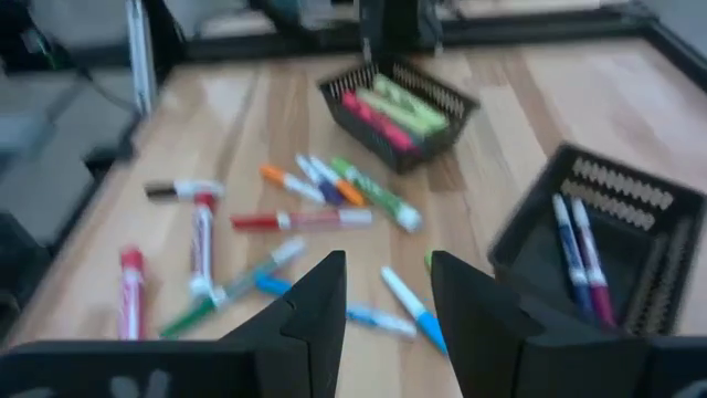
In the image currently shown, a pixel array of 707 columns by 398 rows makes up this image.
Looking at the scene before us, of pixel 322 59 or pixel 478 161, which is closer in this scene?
pixel 478 161

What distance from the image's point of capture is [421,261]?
31.4cm

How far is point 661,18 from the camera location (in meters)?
0.525

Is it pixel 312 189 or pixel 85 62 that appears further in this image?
pixel 85 62

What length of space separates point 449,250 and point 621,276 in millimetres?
138

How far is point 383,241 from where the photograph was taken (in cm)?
33.1

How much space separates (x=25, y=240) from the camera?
0.345 metres

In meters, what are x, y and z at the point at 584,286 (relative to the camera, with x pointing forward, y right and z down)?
(0.275, 0.178, 0.066)

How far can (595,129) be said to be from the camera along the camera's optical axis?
0.409 meters

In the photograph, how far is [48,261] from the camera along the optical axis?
1.114ft

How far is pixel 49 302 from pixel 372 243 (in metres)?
0.289

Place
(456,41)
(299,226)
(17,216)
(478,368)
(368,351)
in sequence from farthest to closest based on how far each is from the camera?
(456,41), (17,216), (299,226), (368,351), (478,368)

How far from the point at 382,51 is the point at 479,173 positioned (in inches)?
10.06

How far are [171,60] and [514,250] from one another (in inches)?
21.81

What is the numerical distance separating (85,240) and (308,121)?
10.69 inches

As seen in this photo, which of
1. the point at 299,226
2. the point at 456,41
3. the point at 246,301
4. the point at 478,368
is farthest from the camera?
the point at 456,41

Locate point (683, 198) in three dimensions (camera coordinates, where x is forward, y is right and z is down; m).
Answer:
(0.280, 0.259, -0.003)

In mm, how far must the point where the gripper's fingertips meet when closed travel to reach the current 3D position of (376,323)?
183

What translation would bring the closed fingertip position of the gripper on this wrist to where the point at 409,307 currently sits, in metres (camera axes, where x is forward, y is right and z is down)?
(0.171, 0.032, 0.064)

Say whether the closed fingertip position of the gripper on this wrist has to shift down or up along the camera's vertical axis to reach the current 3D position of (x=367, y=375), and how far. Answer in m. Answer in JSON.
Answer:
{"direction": "down", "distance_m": 0.106}

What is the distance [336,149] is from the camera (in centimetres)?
41.5

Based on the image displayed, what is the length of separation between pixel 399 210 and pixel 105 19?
1.977 ft

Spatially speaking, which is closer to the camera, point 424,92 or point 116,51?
point 424,92

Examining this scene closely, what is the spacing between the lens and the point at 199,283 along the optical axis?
0.971ft

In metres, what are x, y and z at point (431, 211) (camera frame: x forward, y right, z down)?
(0.349, 0.074, 0.009)

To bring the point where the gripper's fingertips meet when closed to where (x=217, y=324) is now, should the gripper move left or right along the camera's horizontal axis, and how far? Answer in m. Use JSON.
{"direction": "left", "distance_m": 0.123}

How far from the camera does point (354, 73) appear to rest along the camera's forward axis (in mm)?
433
